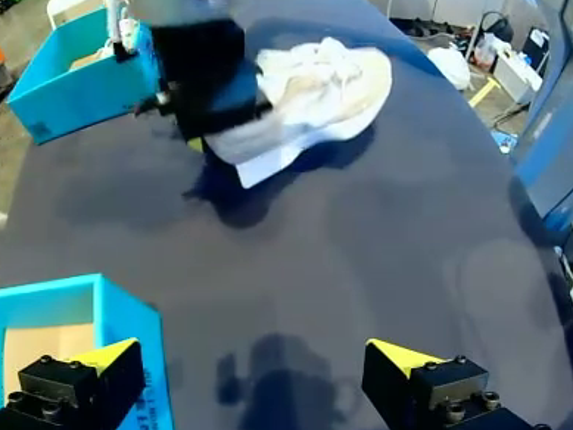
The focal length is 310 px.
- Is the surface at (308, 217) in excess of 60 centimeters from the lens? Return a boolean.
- False
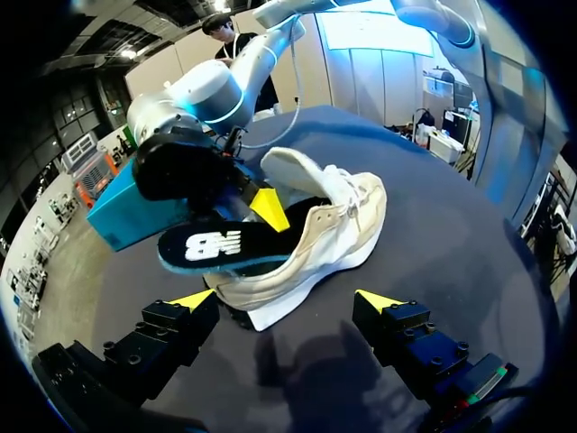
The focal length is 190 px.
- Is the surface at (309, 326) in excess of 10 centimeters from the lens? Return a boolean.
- True
